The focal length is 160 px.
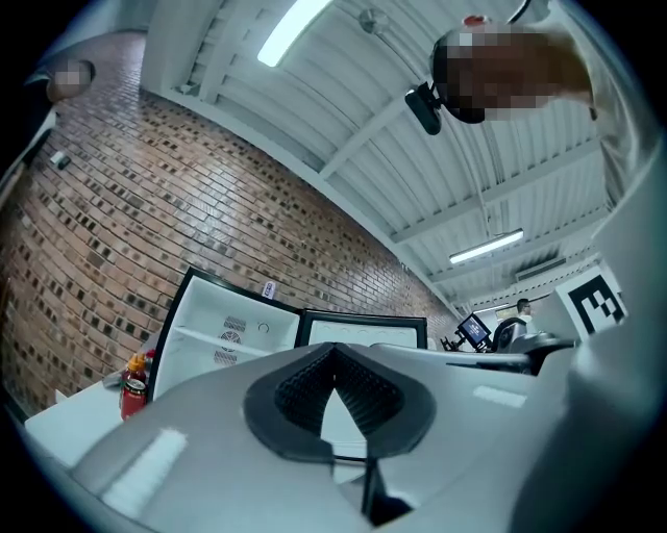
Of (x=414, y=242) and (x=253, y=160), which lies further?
(x=414, y=242)

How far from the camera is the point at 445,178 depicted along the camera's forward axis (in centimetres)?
152.1

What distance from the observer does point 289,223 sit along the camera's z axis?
1112 mm

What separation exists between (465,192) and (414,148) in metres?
0.955

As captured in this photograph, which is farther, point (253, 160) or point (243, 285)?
point (253, 160)

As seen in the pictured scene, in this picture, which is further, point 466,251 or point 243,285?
point 466,251

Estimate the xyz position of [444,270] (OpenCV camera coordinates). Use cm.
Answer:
(250.3, 10.3, 308.5)

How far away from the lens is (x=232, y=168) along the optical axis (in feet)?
2.989

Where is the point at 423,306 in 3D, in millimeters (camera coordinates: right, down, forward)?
(1560, 708, 2431)

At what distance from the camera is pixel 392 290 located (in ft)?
5.993

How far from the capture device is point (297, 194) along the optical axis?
1.265m

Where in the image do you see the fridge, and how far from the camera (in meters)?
(225, 333), 0.524 meters

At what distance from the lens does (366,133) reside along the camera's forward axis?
46.45 inches

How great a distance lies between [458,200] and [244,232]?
8.192 feet

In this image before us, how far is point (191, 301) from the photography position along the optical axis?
390 millimetres

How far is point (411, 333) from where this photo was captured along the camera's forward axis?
44.2cm

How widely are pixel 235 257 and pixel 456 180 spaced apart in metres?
2.414

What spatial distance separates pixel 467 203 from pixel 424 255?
1.313 metres
